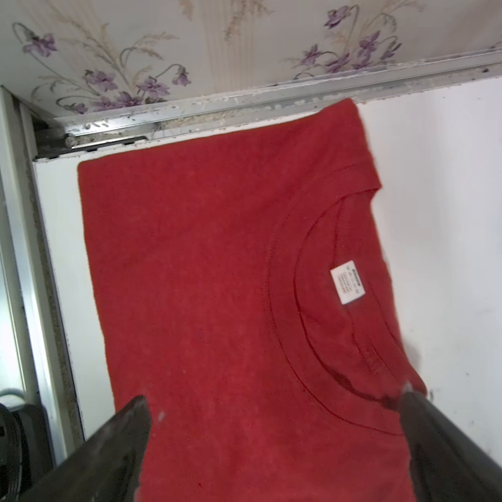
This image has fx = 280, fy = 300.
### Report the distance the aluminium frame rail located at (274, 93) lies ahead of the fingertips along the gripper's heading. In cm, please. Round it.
It's 26 cm.

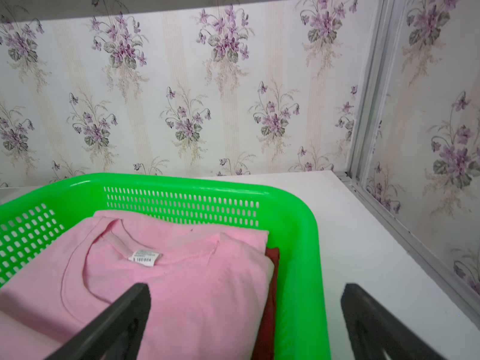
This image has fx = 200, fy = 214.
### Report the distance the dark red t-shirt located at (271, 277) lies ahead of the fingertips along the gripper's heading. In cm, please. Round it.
It's 8 cm.

